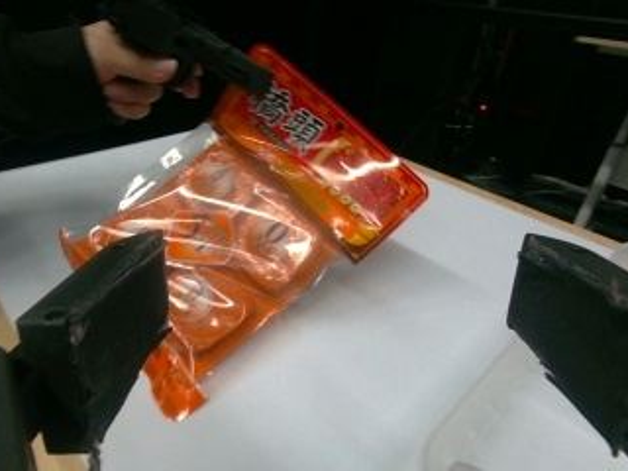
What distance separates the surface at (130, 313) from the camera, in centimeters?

The camera is 7.3 centimeters from the surface at (130, 313).

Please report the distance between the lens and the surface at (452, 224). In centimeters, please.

Around 48.7 centimeters.

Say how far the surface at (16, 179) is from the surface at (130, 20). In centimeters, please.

It comes to 32.3 centimeters.

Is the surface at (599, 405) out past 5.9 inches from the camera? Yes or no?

No.

